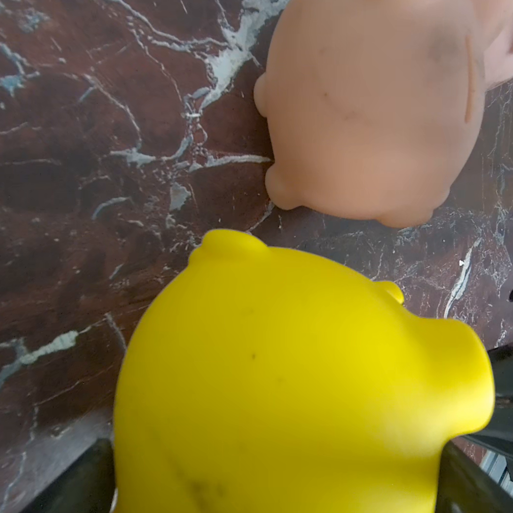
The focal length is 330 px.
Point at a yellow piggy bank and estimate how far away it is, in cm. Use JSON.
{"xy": [294, 399], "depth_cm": 7.4}
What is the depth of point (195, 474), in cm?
7.2
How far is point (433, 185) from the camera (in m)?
0.148
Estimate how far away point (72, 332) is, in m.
0.138
